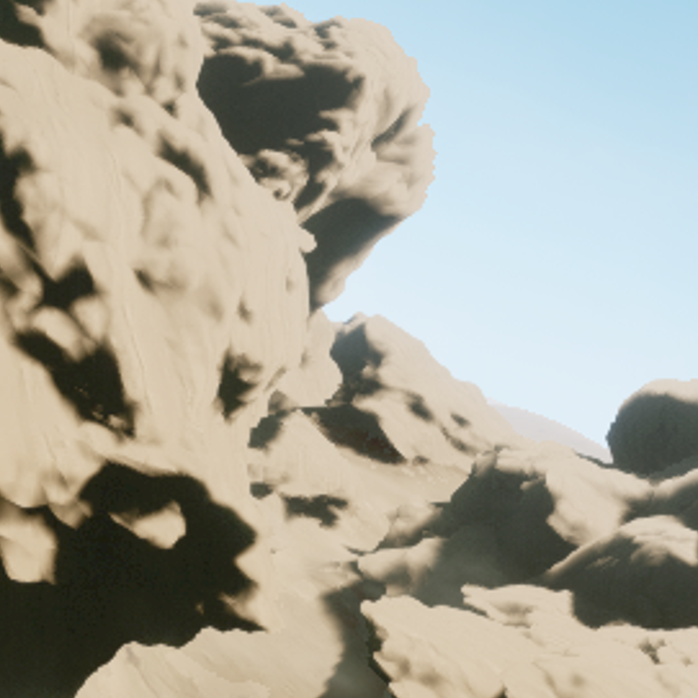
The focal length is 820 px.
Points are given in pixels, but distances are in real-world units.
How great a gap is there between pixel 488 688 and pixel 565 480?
112 feet

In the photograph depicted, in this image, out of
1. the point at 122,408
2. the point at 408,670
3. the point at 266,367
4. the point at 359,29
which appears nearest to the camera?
the point at 122,408

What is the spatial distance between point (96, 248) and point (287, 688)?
1518 inches

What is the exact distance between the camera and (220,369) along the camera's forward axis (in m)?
42.7

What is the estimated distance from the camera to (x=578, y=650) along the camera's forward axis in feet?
145

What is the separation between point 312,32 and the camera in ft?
214

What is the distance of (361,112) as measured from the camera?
2534 inches

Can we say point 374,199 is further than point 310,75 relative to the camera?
Yes

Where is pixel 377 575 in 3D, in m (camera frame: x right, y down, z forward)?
(2.69, 20.24, 73.56)

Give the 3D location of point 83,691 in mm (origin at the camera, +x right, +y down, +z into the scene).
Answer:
(-15713, 20441, 50047)

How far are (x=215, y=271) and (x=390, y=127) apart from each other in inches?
1513

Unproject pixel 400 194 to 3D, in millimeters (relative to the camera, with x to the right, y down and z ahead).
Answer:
(4768, -13855, 73661)

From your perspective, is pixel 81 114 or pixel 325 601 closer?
pixel 81 114

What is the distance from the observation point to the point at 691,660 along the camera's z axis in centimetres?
4490

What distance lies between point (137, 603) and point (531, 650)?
81.0 feet

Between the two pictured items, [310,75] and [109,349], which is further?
[310,75]

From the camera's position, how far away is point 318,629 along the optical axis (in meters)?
68.6

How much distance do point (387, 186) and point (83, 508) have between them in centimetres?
4607

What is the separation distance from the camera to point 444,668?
40825 mm

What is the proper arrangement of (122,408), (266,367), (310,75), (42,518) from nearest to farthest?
(42,518)
(122,408)
(266,367)
(310,75)

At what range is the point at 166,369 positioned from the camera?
1438 inches

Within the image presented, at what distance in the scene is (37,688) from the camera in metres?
32.5

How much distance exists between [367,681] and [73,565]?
1511 inches
